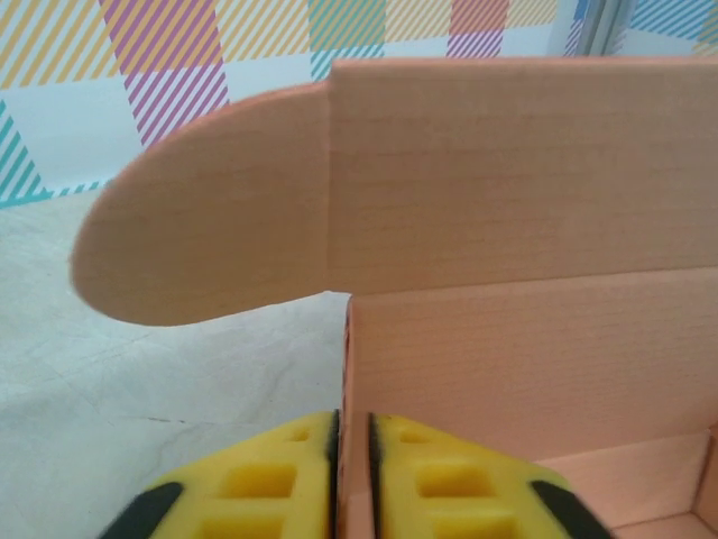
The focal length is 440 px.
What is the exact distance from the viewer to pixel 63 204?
353 mm

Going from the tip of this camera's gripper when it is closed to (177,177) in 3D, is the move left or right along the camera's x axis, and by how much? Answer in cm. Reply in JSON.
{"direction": "left", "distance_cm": 2.5}

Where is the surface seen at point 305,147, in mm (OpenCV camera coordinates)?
(-7, -17, 61)

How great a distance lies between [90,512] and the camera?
0.17 m

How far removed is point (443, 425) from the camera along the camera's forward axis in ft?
0.36

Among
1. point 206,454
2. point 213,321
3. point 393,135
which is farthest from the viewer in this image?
point 213,321

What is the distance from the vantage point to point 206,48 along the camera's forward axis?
38.8 centimetres

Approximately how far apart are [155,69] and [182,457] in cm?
33.0

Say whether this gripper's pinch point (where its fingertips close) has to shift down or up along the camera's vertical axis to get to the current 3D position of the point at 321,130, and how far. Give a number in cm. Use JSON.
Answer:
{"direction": "up", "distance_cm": 5.4}

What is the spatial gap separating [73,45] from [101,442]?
0.31 m

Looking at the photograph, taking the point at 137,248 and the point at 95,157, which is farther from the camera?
the point at 95,157

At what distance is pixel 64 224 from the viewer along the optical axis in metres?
0.33

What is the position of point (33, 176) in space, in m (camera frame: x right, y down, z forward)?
(-0.275, -0.081, 0.374)

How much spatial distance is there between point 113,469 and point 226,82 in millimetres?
345

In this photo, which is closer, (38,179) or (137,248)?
(137,248)

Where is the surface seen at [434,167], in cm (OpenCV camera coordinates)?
(1.2, -1.6, 6.6)

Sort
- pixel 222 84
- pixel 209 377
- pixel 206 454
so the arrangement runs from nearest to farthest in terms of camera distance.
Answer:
pixel 206 454
pixel 209 377
pixel 222 84

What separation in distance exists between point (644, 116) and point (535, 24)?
0.60 meters

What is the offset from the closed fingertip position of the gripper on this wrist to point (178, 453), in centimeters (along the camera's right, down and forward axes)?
(-7.7, 4.5, 10.0)

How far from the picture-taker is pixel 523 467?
2.61 inches

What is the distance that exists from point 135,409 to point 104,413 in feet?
0.04

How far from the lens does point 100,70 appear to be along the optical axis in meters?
0.36

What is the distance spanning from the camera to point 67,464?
18.8cm

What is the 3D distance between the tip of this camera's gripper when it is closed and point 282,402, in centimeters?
13.0

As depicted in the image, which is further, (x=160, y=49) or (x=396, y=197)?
(x=160, y=49)

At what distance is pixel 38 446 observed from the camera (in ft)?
0.64

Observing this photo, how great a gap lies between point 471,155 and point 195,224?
0.04 meters
